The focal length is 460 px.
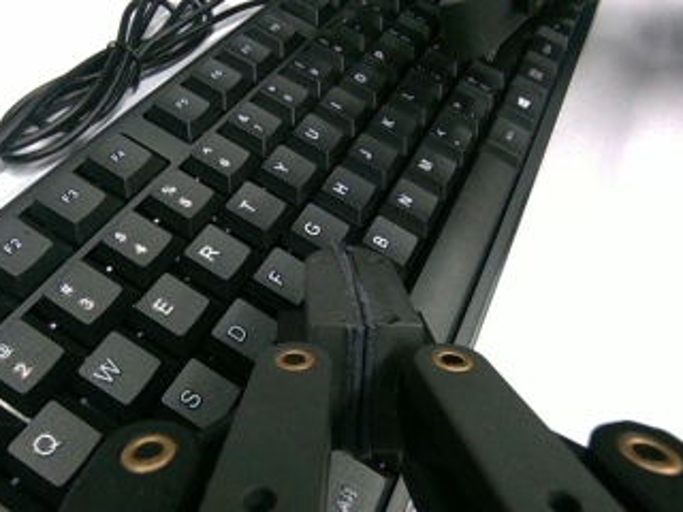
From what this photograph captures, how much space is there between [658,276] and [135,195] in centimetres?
19.0

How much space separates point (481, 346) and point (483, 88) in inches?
4.19

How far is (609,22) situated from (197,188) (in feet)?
0.932

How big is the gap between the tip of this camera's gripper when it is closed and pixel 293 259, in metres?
0.020

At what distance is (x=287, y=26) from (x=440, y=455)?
0.558 ft

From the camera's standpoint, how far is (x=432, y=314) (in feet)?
0.421

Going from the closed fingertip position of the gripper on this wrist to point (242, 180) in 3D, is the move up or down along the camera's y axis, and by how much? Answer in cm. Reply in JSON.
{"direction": "up", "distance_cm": 3.1}

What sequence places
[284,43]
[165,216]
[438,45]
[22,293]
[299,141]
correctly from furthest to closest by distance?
[438,45], [284,43], [299,141], [165,216], [22,293]

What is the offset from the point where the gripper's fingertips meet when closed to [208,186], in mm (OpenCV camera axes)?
(-40, -28, 23)

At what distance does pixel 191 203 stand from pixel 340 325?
73 millimetres

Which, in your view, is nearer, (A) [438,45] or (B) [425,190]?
(B) [425,190]

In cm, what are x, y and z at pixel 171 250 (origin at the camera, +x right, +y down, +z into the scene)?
(-4.5, -0.1, 12.1)

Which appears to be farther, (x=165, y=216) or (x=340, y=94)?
(x=340, y=94)

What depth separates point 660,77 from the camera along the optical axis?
268 mm

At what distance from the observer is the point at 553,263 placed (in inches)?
6.96

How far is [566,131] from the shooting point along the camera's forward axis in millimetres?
223

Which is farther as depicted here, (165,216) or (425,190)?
(425,190)

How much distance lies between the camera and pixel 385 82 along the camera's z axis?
0.178 m

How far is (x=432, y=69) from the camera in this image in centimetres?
19.1

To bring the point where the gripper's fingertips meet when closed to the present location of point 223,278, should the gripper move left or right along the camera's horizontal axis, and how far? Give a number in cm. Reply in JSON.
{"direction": "left", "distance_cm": 3.1}

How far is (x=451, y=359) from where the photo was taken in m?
0.069

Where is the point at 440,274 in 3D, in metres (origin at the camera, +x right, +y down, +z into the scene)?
(0.029, 0.005, 0.139)

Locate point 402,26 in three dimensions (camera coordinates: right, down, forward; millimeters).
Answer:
(26, -99, 202)

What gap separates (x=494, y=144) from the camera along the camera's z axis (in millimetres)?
176

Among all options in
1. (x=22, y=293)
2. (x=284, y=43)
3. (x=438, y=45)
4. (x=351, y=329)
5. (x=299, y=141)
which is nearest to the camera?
(x=351, y=329)

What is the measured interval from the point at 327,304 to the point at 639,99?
249mm

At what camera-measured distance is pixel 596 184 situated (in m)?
0.207
